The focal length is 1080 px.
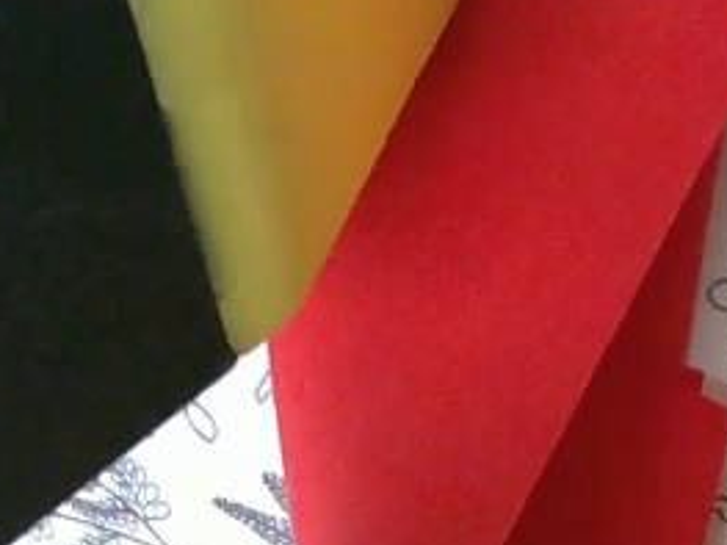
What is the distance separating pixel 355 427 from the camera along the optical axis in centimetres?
9.2

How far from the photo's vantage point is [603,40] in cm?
8.0

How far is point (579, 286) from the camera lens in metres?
0.08

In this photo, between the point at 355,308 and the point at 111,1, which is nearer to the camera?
the point at 111,1

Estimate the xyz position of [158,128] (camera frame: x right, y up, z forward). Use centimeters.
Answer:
(-1.1, 0.7, 5.6)

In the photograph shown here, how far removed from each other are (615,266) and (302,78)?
0.03 metres

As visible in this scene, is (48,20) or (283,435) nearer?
(48,20)

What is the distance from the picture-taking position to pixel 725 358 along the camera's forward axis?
0.270 ft

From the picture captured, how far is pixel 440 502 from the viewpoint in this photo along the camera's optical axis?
0.09 m

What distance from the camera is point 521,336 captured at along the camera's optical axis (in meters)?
0.08

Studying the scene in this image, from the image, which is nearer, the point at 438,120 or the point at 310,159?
the point at 310,159

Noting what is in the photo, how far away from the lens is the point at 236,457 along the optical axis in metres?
0.11

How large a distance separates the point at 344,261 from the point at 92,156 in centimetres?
3.9

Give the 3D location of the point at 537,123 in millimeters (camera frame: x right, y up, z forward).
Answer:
(13, 11, 83)

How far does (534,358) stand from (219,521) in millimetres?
47

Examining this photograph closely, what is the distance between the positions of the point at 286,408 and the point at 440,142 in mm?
29

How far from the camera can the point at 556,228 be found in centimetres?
8.3
